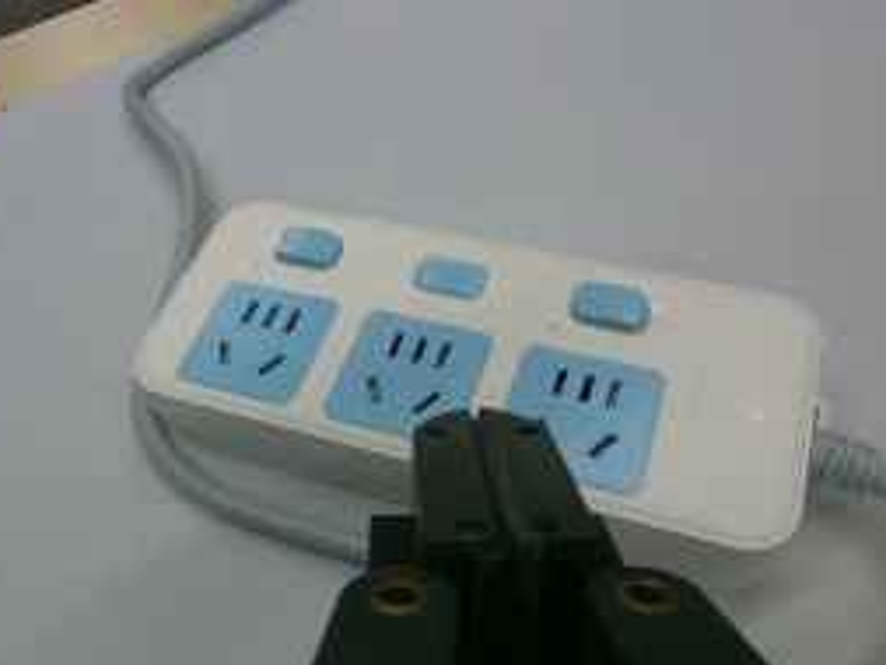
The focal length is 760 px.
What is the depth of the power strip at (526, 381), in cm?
19.3
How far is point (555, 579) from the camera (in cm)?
8.0
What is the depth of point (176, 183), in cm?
27.9
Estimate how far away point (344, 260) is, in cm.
21.1
